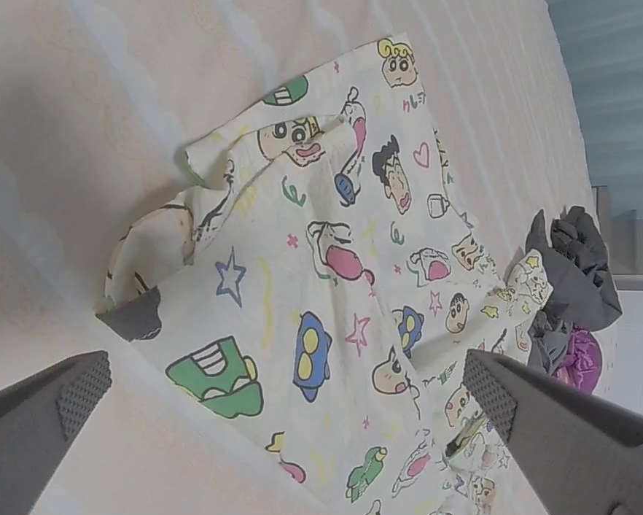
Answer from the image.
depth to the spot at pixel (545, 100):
74 cm
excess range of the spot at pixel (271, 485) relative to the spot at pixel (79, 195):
9 cm
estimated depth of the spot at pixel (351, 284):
22 cm
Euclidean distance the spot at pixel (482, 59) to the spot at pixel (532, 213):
29 cm
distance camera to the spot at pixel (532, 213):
62 cm
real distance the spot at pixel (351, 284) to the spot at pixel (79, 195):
15 cm
